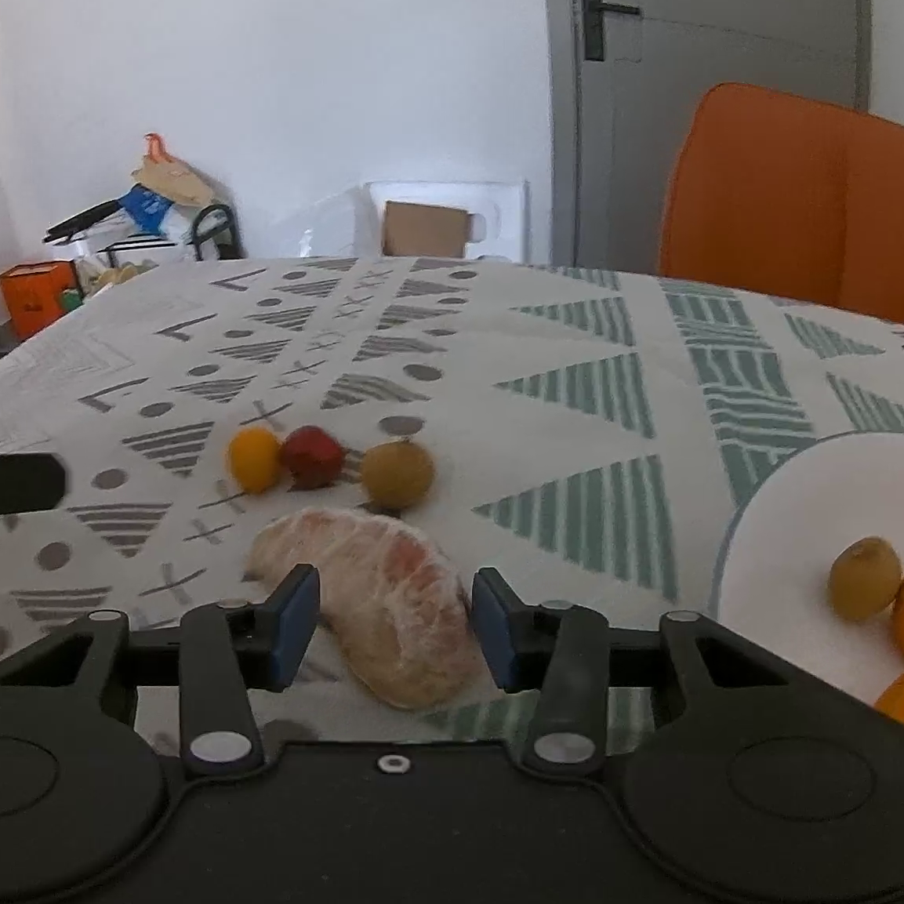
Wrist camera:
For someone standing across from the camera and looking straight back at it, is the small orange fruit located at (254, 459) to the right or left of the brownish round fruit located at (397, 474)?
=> right
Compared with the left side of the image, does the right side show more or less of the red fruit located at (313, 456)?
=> less
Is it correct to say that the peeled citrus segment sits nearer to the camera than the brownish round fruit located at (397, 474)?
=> yes
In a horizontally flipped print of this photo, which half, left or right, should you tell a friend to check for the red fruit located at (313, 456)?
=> right
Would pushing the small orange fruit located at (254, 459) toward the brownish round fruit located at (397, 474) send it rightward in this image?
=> yes
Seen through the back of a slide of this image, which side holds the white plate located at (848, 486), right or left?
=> left
